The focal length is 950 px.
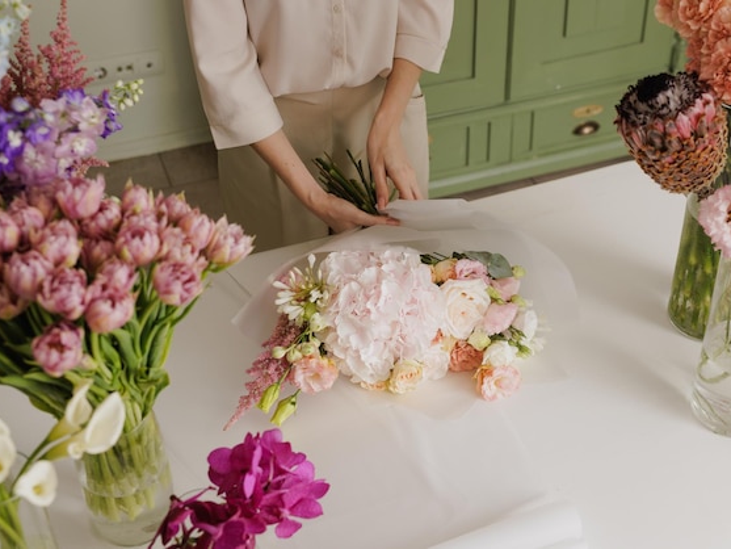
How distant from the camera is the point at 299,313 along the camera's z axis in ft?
3.85

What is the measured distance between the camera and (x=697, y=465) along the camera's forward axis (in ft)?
3.73

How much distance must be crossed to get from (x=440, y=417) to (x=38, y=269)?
0.62 m

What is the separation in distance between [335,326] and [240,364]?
0.67 ft

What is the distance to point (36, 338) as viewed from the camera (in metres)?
0.74

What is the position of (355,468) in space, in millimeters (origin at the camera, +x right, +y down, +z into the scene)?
(-13, 233, 1146)

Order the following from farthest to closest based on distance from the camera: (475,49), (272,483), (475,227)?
1. (475,49)
2. (475,227)
3. (272,483)

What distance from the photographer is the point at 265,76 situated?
1738 millimetres

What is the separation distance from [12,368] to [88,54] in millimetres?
2520

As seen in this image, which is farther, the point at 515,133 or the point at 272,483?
the point at 515,133

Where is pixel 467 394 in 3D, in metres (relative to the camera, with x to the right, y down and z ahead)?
(0.13, 0.16, 1.23)

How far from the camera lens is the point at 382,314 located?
1143mm

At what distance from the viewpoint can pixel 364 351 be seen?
3.81ft

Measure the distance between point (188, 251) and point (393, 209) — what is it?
686 mm

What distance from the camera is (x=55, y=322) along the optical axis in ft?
2.56

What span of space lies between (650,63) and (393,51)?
1670 millimetres

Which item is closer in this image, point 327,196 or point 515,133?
point 327,196

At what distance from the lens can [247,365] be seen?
1297mm

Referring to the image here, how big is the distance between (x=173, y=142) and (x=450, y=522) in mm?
2593

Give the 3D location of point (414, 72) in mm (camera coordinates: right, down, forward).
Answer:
(91, -377, 1779)

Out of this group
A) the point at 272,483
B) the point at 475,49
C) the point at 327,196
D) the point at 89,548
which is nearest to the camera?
the point at 272,483

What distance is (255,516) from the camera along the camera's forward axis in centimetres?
84

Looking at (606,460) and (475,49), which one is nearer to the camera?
(606,460)
